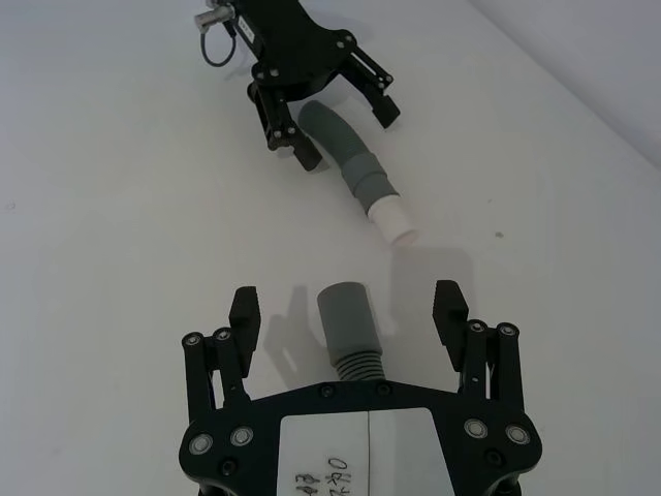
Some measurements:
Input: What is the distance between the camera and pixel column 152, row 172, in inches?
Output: 11.4 in
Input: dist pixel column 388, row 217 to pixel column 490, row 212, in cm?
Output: 6.8 cm
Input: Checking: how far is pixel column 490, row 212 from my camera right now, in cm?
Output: 26.3 cm
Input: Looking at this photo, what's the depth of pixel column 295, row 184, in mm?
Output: 279 mm
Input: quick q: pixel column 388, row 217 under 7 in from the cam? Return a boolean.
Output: False
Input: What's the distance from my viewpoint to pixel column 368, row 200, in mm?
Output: 261 mm
